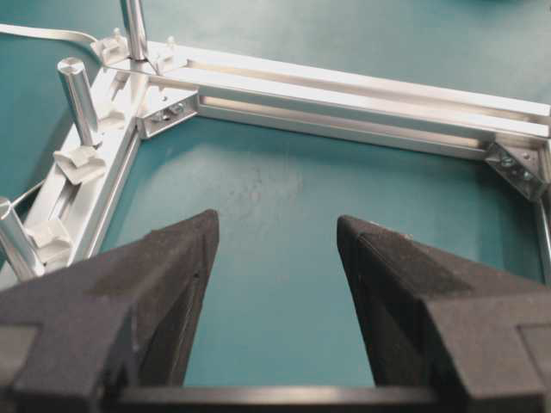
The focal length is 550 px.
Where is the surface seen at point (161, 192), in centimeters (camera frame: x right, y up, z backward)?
(-5.8, 0.6, -30.5)

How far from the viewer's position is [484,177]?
334mm

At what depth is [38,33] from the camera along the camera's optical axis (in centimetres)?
36.4

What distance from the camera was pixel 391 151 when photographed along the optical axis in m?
0.339

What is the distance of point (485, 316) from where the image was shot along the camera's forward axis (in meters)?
0.074

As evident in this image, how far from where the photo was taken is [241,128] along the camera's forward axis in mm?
337

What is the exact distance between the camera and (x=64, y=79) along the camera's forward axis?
0.806ft

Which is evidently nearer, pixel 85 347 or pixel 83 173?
pixel 85 347

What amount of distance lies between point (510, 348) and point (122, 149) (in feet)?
0.833

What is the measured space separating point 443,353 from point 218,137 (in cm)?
27.3

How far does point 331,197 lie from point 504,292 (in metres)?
0.234

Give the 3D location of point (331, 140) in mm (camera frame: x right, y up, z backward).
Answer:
(40, 39, -339)

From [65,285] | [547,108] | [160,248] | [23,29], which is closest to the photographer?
[65,285]

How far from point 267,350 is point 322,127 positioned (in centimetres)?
14.1

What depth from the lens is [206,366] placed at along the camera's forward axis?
25.3cm

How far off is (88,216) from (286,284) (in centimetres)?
10.3

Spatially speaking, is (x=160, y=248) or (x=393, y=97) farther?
(x=393, y=97)

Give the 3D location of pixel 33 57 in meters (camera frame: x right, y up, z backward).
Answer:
(-0.151, 0.095, -0.355)

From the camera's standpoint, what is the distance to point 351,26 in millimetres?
403

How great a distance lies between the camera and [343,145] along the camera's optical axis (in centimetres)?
33.8

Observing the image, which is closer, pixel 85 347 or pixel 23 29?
pixel 85 347

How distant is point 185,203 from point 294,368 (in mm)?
107

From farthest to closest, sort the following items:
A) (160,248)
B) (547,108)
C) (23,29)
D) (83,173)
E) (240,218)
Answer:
(23,29) > (547,108) > (240,218) > (83,173) > (160,248)
